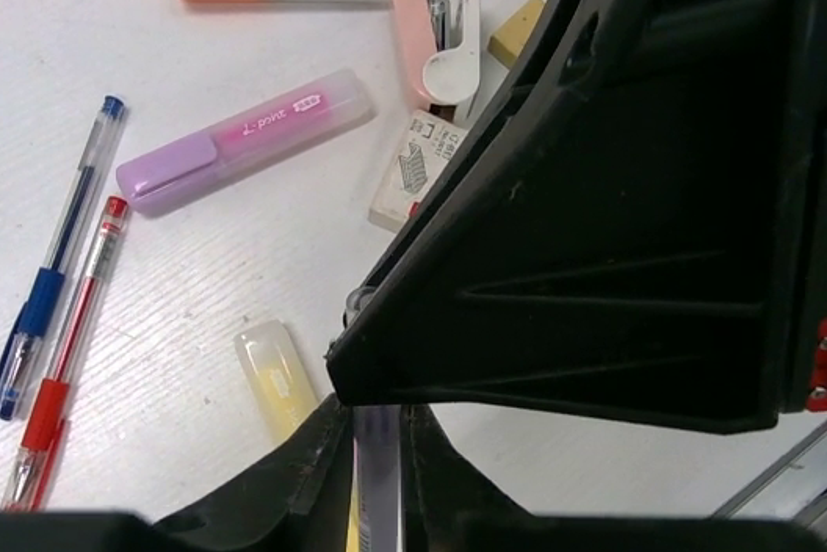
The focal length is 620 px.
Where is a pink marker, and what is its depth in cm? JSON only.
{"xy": [165, 179], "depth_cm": 26.3}
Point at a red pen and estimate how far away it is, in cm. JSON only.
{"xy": [47, 422], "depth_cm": 25.1}
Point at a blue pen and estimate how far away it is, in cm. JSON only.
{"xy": [30, 328], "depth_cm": 25.5}
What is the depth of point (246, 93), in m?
0.287
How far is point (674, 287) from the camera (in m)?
0.095
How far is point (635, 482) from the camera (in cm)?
27.7
